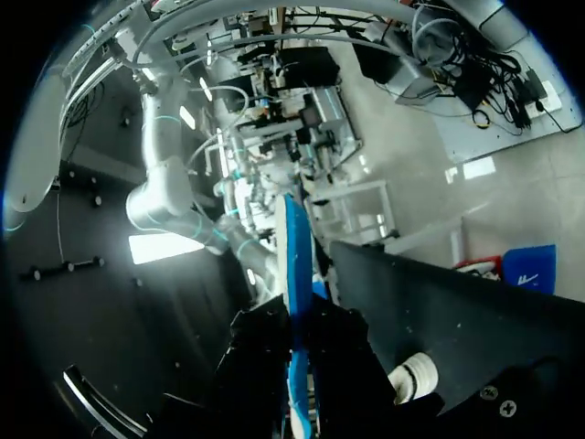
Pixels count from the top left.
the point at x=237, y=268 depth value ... 4783 mm
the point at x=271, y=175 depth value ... 4472 mm
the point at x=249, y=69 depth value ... 3415 mm
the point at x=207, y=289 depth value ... 3586 mm
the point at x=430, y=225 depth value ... 1001 mm
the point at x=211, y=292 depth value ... 3727 mm
